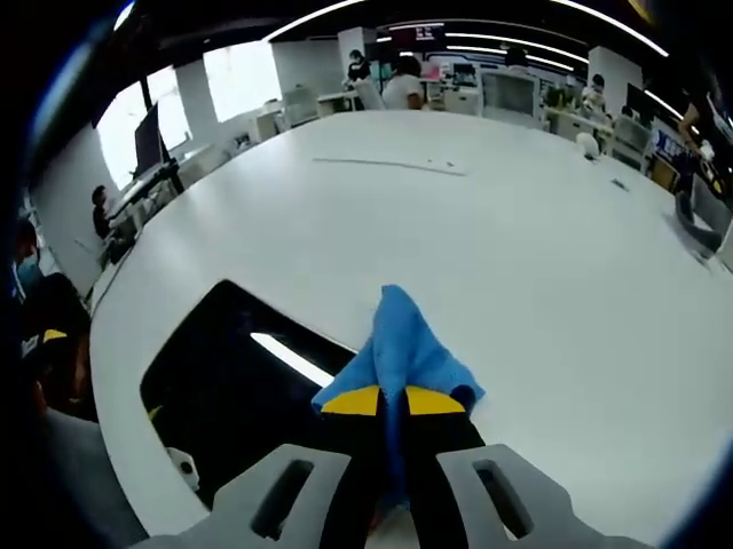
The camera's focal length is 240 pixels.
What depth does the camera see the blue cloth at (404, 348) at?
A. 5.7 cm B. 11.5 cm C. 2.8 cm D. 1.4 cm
B

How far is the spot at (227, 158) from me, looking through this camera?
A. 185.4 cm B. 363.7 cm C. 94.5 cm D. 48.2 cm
B

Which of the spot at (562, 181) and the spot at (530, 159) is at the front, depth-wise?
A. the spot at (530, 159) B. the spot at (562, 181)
B

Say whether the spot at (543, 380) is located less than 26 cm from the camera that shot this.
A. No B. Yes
B

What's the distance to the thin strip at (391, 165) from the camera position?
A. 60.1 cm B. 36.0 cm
B

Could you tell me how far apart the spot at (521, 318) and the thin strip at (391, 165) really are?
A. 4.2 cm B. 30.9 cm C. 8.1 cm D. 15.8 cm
B

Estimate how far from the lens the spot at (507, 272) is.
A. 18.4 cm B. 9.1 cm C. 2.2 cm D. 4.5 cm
A

